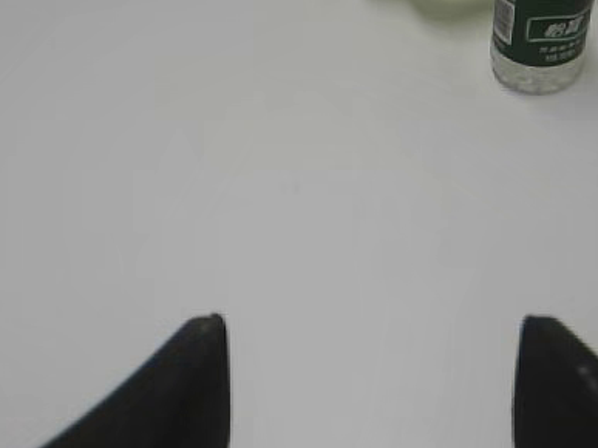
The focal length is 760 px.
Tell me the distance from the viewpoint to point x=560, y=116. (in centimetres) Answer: I'd estimate 46.1 cm.
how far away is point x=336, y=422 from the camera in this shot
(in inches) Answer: About 14.4 in.
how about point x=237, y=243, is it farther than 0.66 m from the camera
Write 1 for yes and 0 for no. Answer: 0
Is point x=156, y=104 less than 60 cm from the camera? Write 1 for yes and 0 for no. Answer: 1
